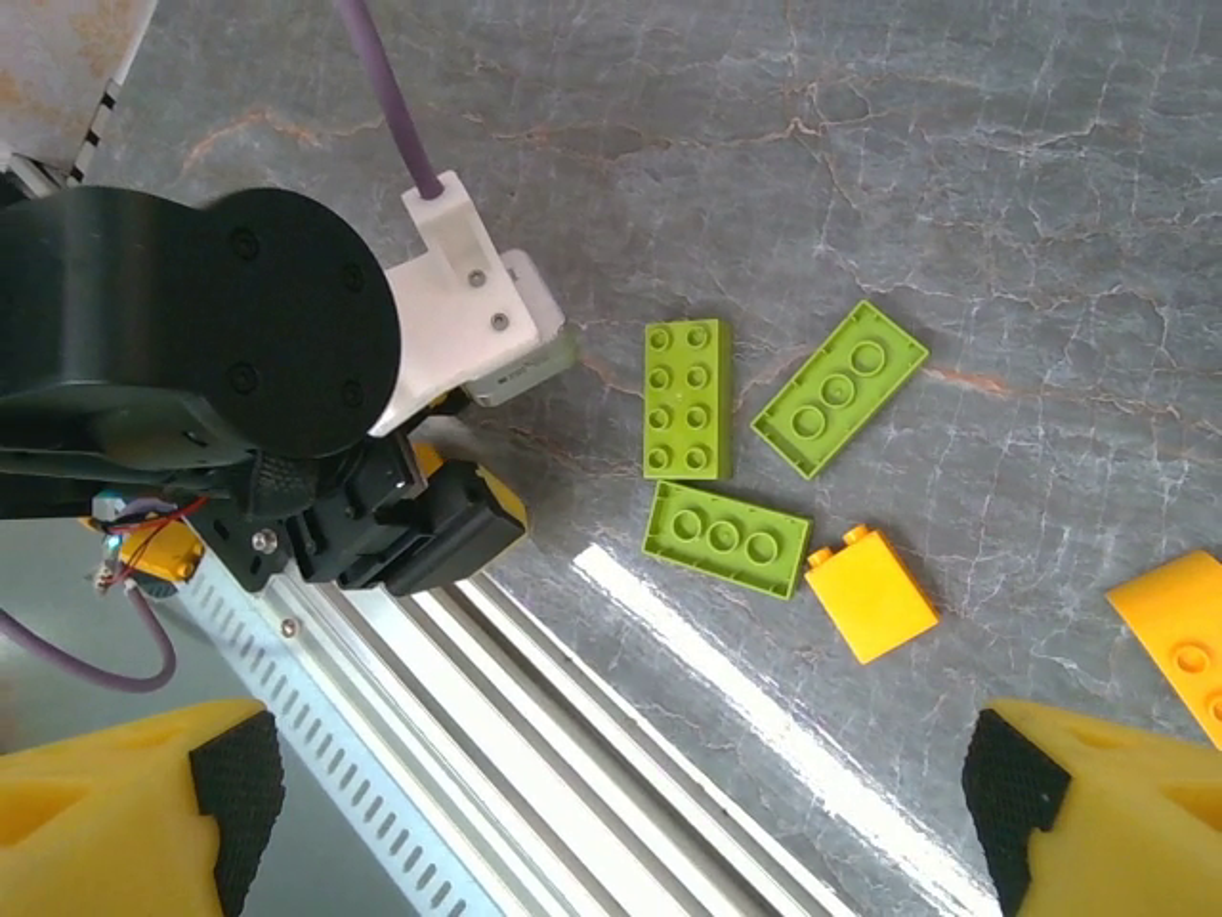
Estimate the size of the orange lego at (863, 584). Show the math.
True size ≈ 3.8 cm
Edges: (842, 551), (900, 643)
Size in the image = sqrt((900 - 842)^2 + (643 - 551)^2) = 109 px
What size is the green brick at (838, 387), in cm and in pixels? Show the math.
True size ≈ 6.4 cm
Edges: (777, 452), (897, 326)
Size in the image = sqrt((897 - 777)^2 + (452 - 326)^2) = 174 px
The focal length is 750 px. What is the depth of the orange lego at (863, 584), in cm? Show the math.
Depth = focal length * true size / size in the image = 750 * 3.8 / 109 = 26.1 cm
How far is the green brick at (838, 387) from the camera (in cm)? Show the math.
Depth = focal length * true size / size in the image = 750 * 6.4 / 174 = 27.6 cm
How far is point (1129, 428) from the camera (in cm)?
25.0
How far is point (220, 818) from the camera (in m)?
0.081
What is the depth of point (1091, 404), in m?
0.255
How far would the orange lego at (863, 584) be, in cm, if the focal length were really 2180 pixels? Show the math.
Depth = focal length * true size / size in the image = 2180 * 3.8 / 109 = 76.0 cm
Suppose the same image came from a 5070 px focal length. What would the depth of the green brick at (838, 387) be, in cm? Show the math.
Depth = focal length * true size / size in the image = 5070 * 6.4 / 174 = 186.5 cm
